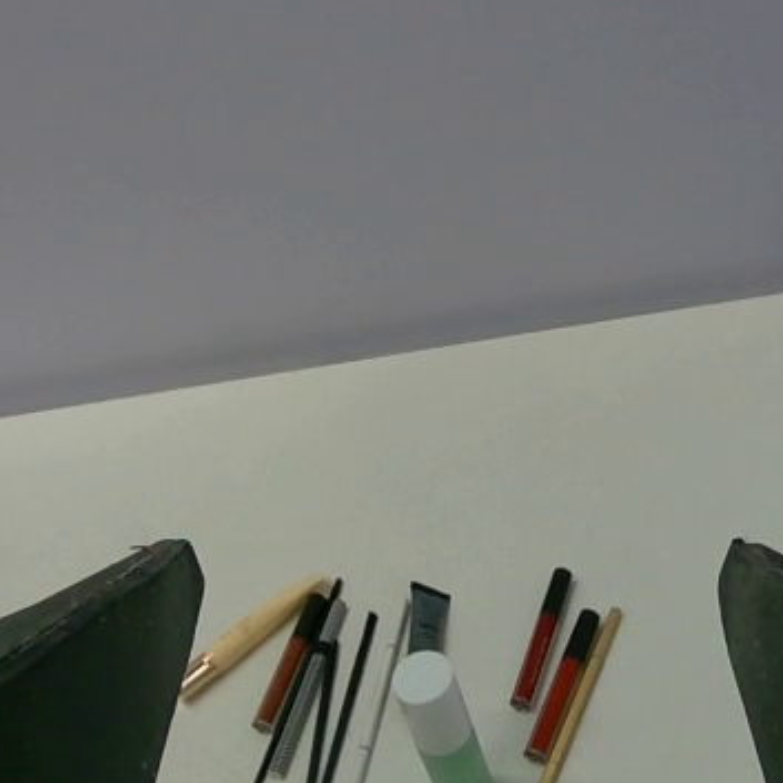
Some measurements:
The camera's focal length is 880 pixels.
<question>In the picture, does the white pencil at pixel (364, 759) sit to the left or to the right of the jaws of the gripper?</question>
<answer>left</answer>
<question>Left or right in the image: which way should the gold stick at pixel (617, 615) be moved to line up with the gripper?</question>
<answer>left</answer>
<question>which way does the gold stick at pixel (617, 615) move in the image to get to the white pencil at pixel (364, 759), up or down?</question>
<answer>down</answer>
